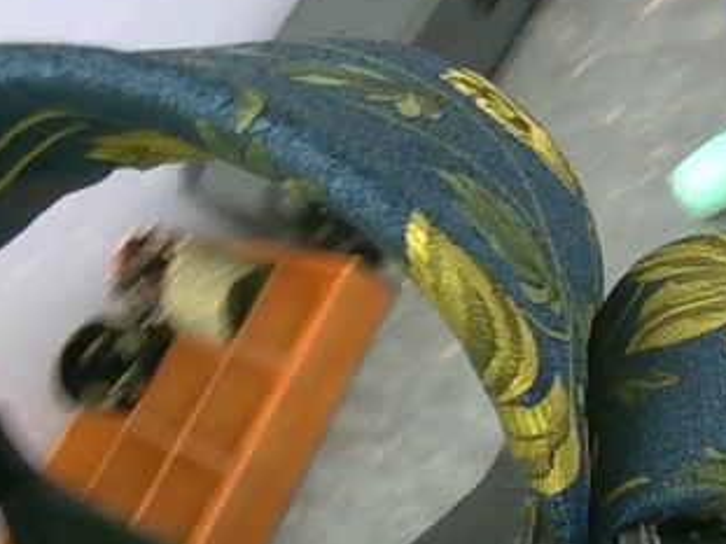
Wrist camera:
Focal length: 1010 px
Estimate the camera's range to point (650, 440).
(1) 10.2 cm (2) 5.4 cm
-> 1
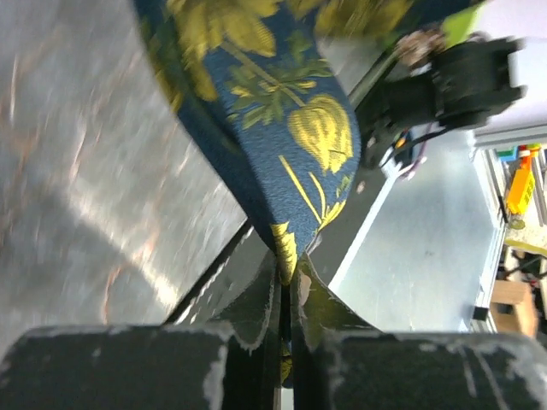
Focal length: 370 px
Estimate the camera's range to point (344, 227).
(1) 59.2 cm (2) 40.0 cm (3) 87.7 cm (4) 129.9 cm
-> 2
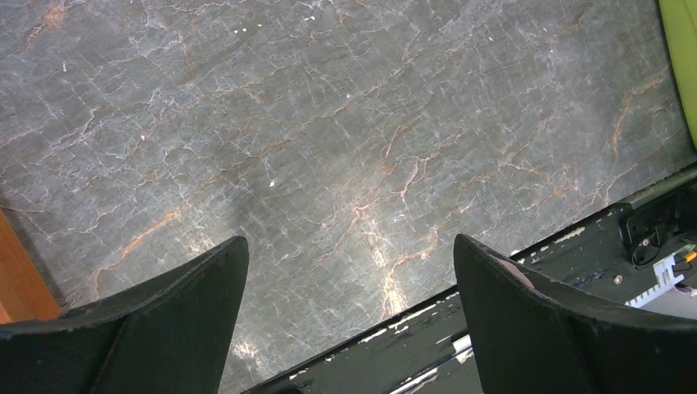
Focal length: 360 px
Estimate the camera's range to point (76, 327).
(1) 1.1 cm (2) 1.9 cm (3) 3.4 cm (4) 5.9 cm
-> 4
